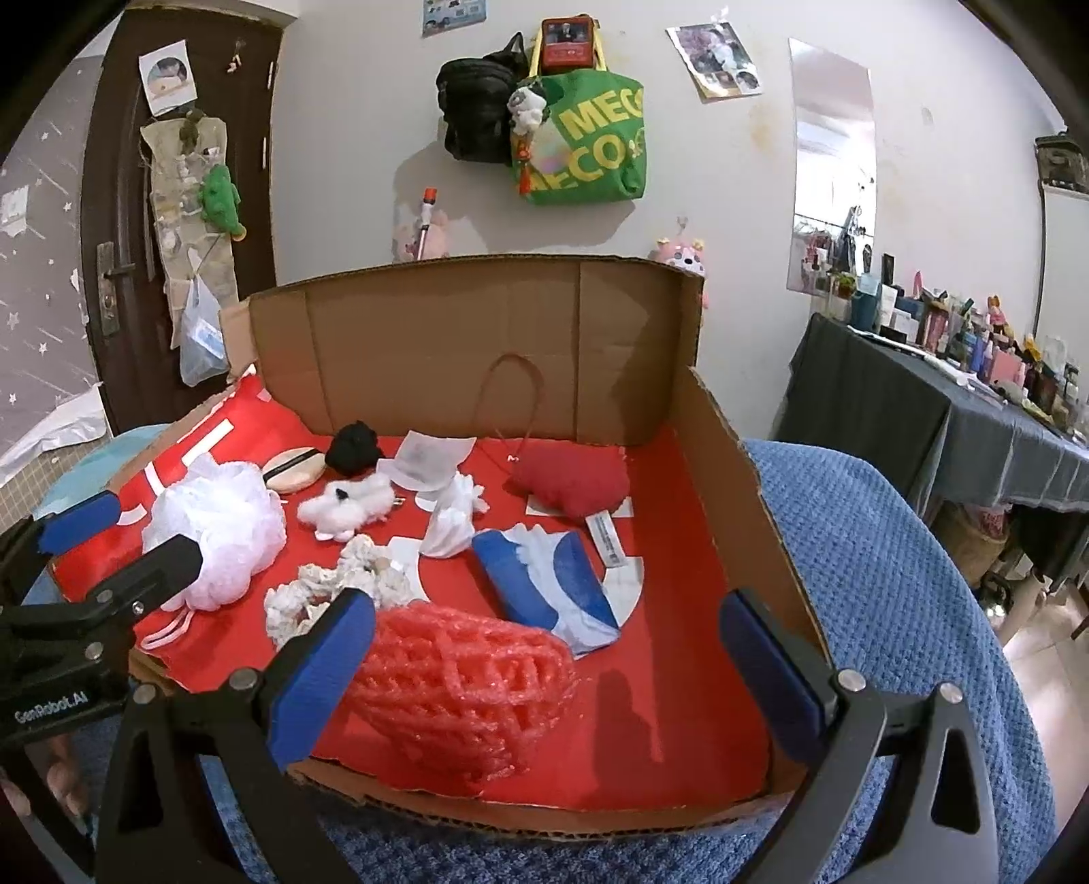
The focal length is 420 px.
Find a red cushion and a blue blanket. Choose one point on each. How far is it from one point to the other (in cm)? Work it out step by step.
Red cushion: at (576, 480), depth ≈ 23.4 cm
Blue blanket: at (859, 529), depth ≈ 22.4 cm
Gap in the image plane ≈ 20.0 cm
Depth gap = 23.4 - 22.4 = 1.0 cm
Straight-line distance = √(gap in the image plane² + depth gap²) = √(20.0² + 1.0²) = 20.0 cm
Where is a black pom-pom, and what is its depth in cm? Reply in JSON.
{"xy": [353, 452], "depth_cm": 26.0}
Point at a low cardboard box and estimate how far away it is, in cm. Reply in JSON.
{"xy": [399, 348], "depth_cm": 28.3}
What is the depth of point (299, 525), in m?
0.23
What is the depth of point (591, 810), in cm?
10.0
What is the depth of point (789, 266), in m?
0.93
